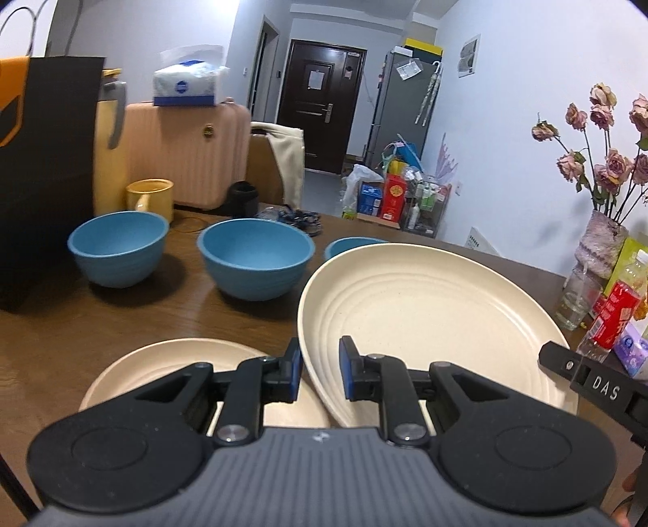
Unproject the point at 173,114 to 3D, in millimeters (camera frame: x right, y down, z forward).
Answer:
(-308, -321, 509)

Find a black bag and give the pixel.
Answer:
(44, 170)

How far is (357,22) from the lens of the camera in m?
3.55

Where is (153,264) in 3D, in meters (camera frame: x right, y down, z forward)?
(-0.224, -0.008, 0.354)

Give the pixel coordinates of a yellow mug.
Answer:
[149, 199]

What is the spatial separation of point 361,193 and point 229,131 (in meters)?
1.60

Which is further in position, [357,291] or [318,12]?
[318,12]

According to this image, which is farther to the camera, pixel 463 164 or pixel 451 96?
pixel 451 96

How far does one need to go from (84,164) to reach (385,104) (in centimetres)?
300.0

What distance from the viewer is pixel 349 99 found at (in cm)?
427.8

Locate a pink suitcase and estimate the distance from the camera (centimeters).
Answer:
(186, 149), 54.7 centimeters

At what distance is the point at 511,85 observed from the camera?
1.19 metres

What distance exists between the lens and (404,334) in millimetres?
197

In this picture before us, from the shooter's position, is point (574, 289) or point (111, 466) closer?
point (111, 466)

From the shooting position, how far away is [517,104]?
44.74 inches

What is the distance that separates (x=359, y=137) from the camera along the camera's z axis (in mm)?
4564

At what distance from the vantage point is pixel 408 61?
8.069ft

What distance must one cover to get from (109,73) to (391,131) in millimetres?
2946

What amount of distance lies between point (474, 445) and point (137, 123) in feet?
2.40

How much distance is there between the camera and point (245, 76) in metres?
2.79
